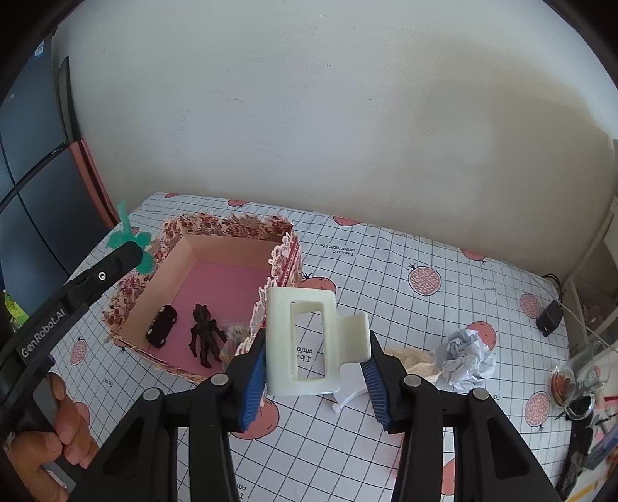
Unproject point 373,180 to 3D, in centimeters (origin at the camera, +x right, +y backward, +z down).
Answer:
(13.4, -48.2, -20.2)

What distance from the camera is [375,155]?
438 mm

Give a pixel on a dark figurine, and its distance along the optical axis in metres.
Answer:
[204, 333], 0.315 metres

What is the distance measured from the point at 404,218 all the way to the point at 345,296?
269mm

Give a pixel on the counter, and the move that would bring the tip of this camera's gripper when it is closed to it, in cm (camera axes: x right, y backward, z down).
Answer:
(405,309), offset (14.8, -22.8, 2.3)

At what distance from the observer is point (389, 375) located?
7.9 centimetres

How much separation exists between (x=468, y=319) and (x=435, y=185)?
27.9 centimetres

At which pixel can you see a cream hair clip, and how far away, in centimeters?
[305,343], 32.9 centimeters

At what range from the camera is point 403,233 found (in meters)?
0.476

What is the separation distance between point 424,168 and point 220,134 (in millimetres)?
514

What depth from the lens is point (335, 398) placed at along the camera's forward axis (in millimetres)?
253

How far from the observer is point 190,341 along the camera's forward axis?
0.328 metres

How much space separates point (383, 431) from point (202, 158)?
0.783 meters

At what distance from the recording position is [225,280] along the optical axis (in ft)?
1.335

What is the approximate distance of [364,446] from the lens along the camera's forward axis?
227 mm

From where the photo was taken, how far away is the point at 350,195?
0.532 metres

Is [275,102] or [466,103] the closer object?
[466,103]

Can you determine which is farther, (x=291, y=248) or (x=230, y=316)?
(x=230, y=316)

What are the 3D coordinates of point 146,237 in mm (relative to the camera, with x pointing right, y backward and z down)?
(-130, -152, -27)

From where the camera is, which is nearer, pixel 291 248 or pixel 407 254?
pixel 291 248

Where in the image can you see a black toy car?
(161, 325)
